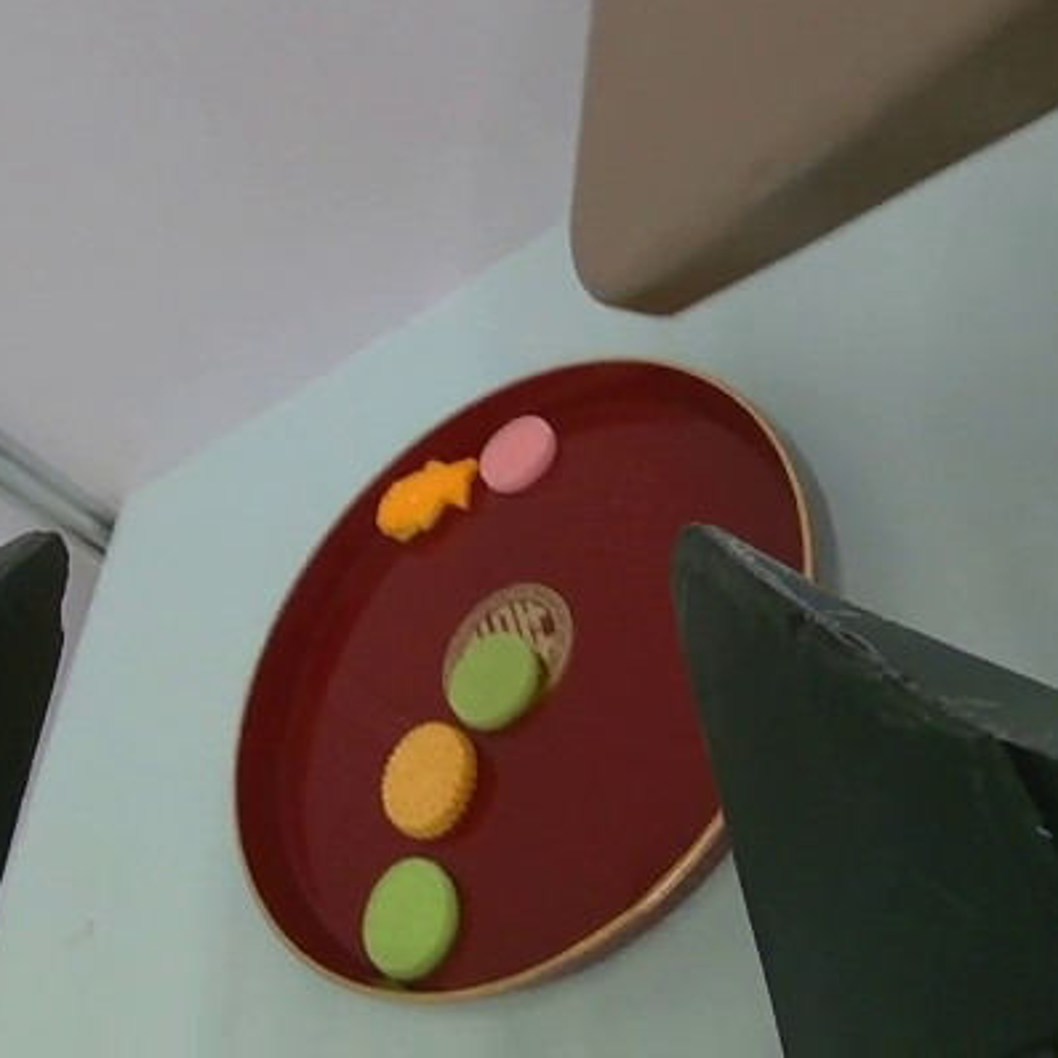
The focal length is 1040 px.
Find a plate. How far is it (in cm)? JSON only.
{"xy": [592, 830], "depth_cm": 38.1}
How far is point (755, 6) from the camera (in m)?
0.136
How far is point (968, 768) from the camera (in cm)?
7.5
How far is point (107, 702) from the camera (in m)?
0.690
